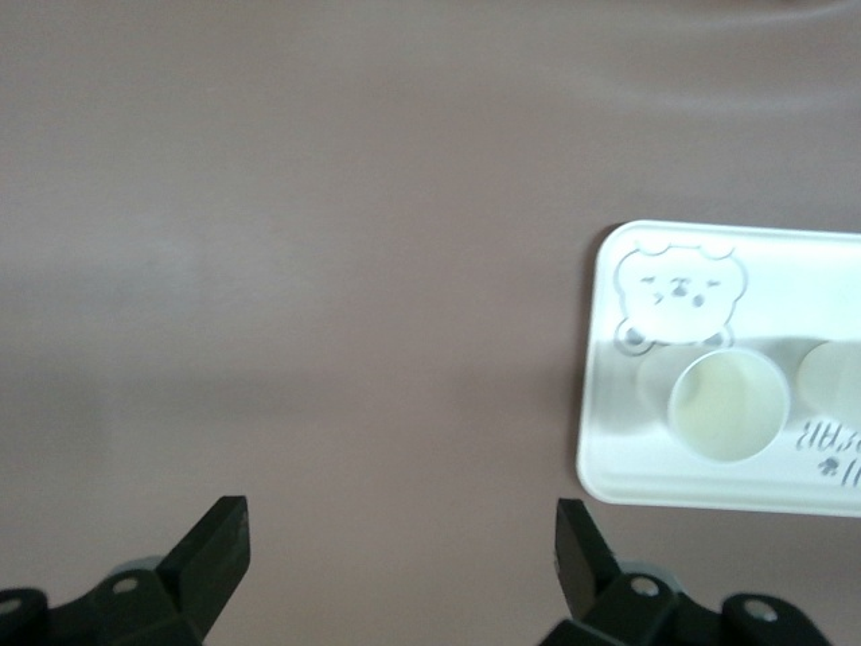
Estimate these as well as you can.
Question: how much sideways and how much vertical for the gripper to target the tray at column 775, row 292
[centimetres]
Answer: Right 28 cm / up 7 cm.

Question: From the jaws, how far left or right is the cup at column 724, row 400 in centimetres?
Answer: Right 23 cm.

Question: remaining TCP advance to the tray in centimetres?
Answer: 25 cm.

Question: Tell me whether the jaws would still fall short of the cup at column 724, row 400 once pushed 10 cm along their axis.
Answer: Yes.

